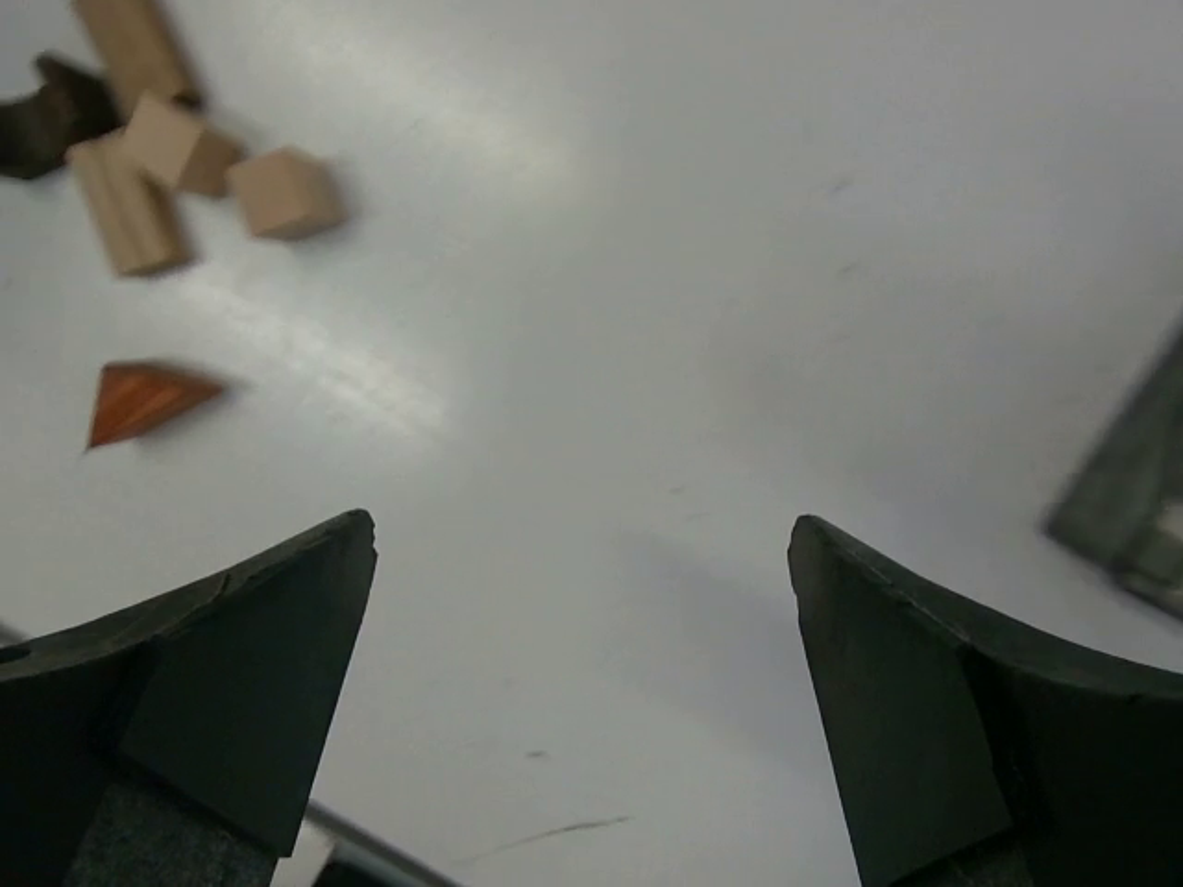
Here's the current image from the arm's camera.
- A puck slides from the long tan block seen at [134, 213] horizontally toward the right border of the image. Will it go over the image's central vertical line?
- Yes.
- Hit the long tan block seen at [134, 213] sideways toward the farthest side edge of the frame. Which way is that, left or right?
- Right.
